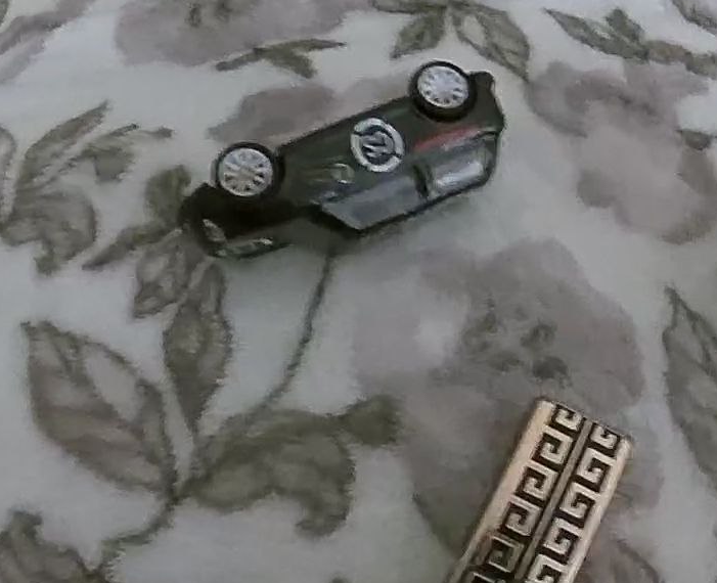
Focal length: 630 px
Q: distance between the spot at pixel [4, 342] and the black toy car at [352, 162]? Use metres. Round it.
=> roughly 0.10 metres
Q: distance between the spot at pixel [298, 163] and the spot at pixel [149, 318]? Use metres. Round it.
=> roughly 0.05 metres
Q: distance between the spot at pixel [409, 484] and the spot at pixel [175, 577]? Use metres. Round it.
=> roughly 0.05 metres
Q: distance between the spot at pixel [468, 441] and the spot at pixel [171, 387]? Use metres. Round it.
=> roughly 0.07 metres
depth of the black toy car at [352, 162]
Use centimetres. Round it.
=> roughly 12 centimetres
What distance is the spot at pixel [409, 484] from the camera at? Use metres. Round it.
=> roughly 0.12 metres
